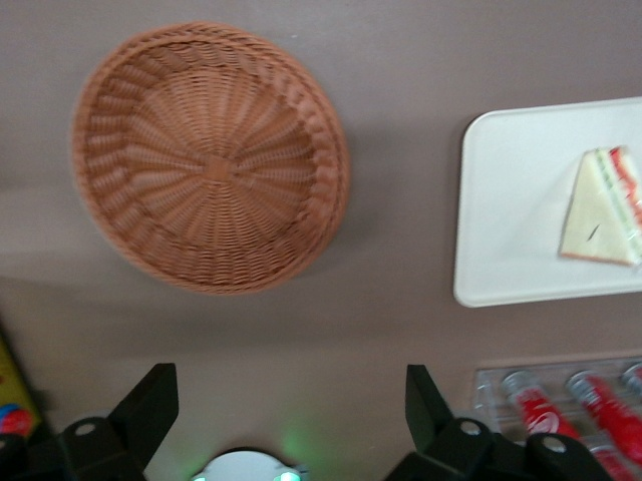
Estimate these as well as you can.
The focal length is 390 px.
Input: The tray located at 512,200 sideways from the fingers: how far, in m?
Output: 0.255 right
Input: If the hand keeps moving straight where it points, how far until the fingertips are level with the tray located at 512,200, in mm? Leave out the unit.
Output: 345
